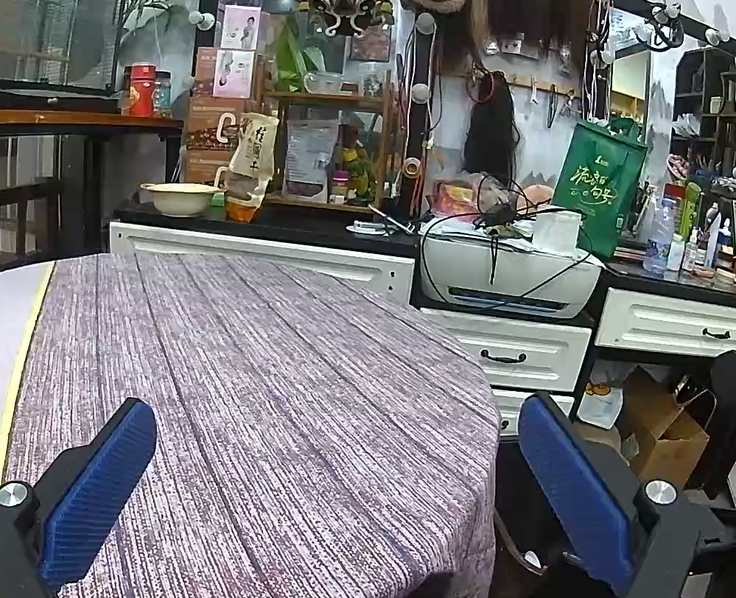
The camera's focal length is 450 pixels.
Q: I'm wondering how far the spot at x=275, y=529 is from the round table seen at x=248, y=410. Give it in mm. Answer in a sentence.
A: They're about 145 millimetres apart.
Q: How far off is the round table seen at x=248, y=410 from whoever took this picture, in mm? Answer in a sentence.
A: That's 387 millimetres.
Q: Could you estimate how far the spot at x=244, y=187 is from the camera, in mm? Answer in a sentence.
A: I'd estimate 1049 millimetres.
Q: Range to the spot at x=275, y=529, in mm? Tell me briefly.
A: Close to 259 millimetres.
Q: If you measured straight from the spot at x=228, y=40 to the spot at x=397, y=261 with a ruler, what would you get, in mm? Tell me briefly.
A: Around 874 millimetres, point to point.
